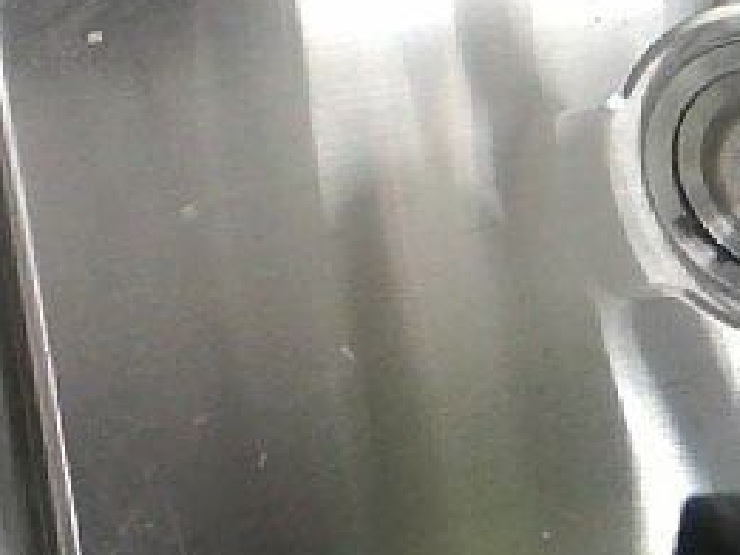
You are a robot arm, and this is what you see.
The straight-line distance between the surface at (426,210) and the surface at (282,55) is 76 millimetres.
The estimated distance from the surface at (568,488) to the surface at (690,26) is 185 millimetres.
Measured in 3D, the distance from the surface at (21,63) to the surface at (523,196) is 181 millimetres.
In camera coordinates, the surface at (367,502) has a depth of 453 millimetres.
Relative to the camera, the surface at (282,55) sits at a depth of 492 millimetres.
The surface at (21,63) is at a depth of 470 millimetres.
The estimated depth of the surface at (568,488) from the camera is 468 millimetres.
